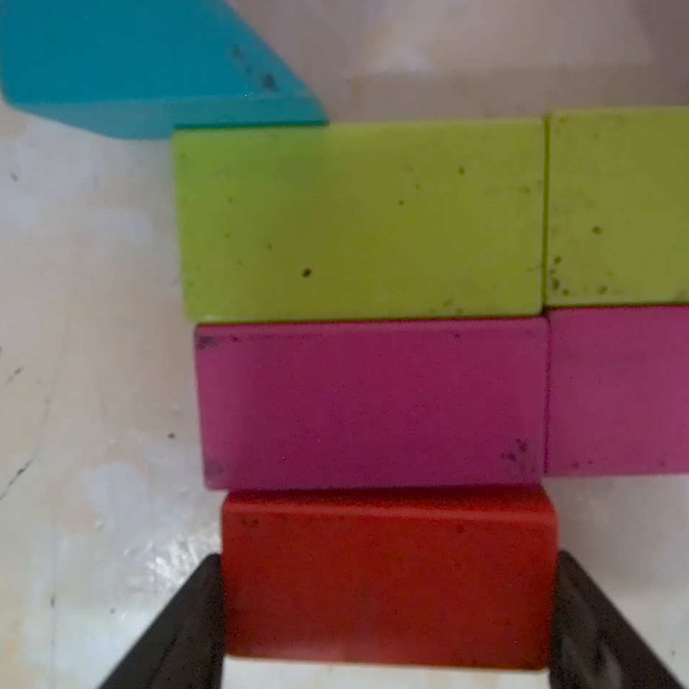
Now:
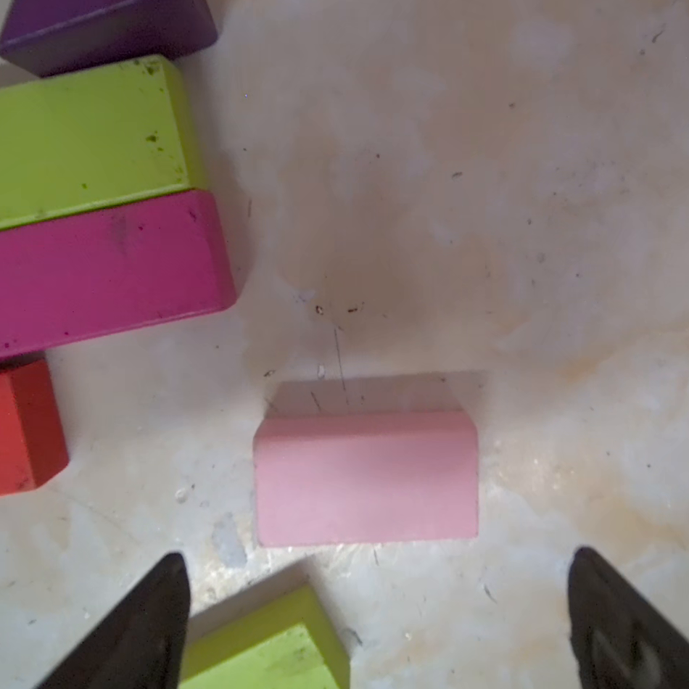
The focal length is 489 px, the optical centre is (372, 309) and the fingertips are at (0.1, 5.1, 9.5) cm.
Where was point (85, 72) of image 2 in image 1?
out of view
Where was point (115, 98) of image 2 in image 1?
out of view
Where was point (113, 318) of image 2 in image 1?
out of view
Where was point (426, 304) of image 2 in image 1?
out of view
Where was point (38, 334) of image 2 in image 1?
[625, 459]
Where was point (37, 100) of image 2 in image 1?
out of view
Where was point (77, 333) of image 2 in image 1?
[675, 467]
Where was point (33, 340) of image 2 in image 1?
[614, 465]
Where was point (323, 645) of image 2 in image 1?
out of view
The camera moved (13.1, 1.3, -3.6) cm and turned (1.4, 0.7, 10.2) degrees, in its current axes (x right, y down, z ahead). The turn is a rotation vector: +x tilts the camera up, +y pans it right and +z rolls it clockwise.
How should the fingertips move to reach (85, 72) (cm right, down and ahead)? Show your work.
In image 1: out of view, so can't triangulate
Estimated depth ≈ 11.5 cm
Right of the camera ≈ -6.8 cm
Down from the camera ≈ -5.2 cm
From the fingertips = (right, down, depth) - fingertips = (-6.8, -5.2, 11.5) - (0.1, 5.1, 9.5) = (-6.9, -10.3, 2.0) cm
Between the fingers? no
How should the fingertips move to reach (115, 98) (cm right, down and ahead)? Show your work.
In image 1: out of view, so can't triangulate
Estimated depth ≈ 11.6 cm
Right of the camera ≈ -6.1 cm
Down from the camera ≈ -4.7 cm
From the fingertips = (right, down, depth) - fingertips = (-6.1, -4.7, 11.6) - (0.1, 5.1, 9.5) = (-6.2, -9.8, 2.1) cm
Between the fingers? no
